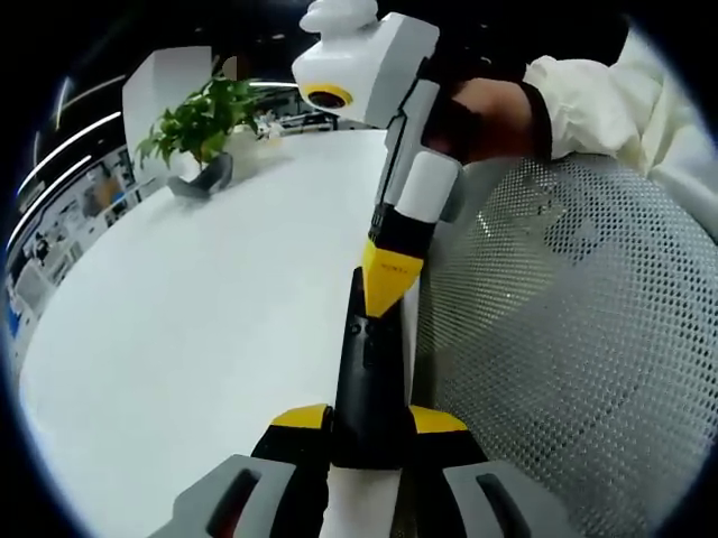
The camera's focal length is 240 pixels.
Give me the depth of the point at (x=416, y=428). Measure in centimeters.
Roughly 8.4 cm.

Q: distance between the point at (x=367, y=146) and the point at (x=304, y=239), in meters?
Roughly 0.594 m.

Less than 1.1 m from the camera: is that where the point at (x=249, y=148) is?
Yep.

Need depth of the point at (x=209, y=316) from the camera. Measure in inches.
Roughly 6.8 in.

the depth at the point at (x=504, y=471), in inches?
Roughly 1.9 in.

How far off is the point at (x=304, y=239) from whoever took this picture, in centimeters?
Roughly 25.4 cm.

